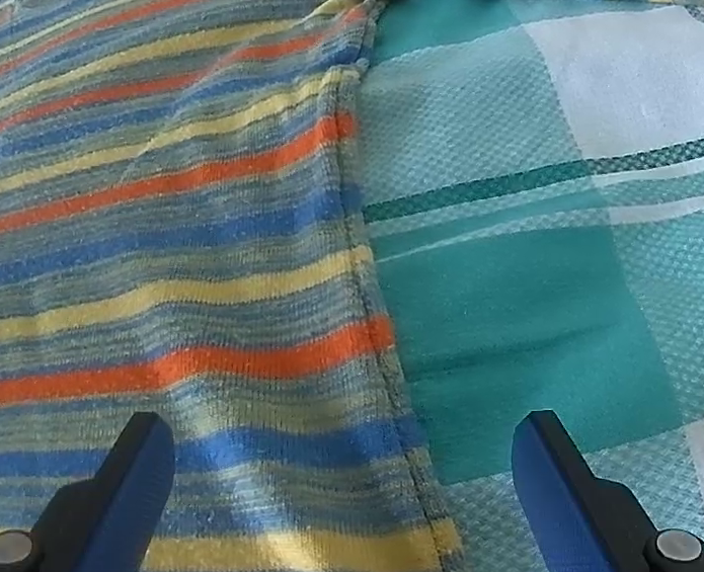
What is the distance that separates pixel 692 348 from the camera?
5.45 inches

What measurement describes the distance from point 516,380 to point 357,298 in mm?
48

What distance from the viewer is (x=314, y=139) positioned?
211mm

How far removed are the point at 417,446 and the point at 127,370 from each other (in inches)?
3.48

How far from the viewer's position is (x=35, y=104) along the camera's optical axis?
11.25 inches

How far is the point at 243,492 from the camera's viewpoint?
0.471 ft

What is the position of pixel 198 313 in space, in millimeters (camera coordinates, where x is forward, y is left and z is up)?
(180, 45, -8)

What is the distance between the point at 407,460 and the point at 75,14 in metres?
0.347

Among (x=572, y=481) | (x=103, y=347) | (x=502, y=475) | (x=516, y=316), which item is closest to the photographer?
(x=572, y=481)

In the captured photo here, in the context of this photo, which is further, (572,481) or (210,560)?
(210,560)

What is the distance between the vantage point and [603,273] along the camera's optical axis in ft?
0.523

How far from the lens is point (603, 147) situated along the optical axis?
0.184m

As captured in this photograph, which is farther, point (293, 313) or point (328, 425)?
point (293, 313)

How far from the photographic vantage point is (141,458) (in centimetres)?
9.6

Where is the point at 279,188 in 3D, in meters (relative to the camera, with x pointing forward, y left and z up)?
(0.205, 0.024, 0.032)

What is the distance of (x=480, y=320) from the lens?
0.161 metres

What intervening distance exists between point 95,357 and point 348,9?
187 millimetres

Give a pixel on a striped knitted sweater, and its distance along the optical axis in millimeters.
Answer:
(88,214), 222 millimeters
